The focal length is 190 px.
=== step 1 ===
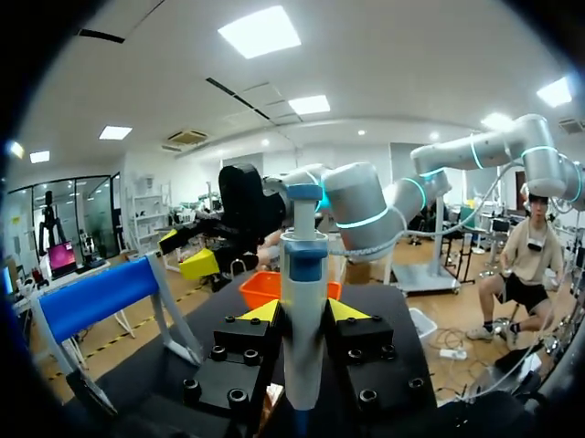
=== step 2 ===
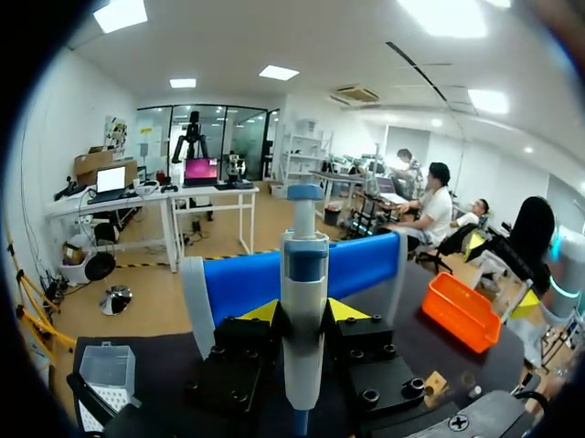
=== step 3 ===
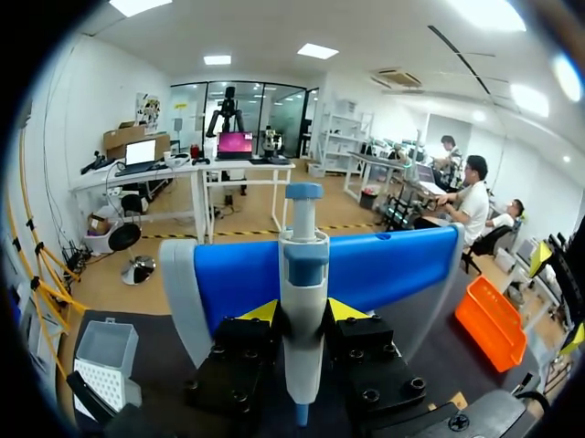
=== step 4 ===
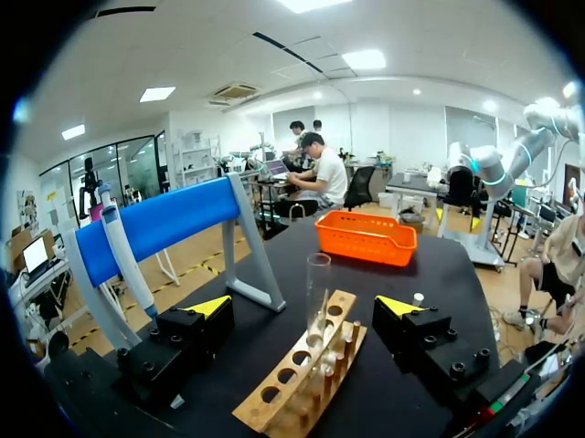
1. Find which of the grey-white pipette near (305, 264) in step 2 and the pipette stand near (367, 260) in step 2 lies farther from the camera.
the pipette stand
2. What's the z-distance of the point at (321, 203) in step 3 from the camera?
about 287 centimeters
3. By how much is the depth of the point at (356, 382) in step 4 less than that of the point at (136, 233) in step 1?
287 centimeters
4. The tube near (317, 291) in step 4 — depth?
about 17 centimeters
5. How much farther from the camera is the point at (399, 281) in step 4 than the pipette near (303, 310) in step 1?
32 centimeters
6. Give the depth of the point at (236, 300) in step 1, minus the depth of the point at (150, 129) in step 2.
-288 centimeters
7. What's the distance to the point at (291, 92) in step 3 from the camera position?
about 458 centimeters
